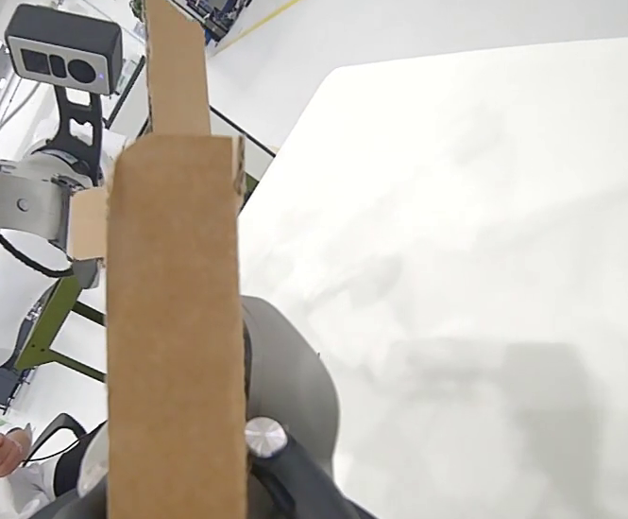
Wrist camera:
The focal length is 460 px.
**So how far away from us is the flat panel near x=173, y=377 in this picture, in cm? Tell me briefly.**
The flat panel near x=173, y=377 sits 6.9 cm from the camera.

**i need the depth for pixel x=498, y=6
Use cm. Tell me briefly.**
Pixel x=498, y=6 appears at a camera distance of 151.0 cm.

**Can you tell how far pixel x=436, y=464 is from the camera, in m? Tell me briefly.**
Pixel x=436, y=464 is at a depth of 0.259 m.

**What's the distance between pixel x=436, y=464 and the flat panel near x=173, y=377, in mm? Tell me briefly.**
Taking depth into account, pixel x=436, y=464 and the flat panel near x=173, y=377 are 232 mm apart.

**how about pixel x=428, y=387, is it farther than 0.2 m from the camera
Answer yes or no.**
Yes

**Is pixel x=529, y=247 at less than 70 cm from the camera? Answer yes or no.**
Yes

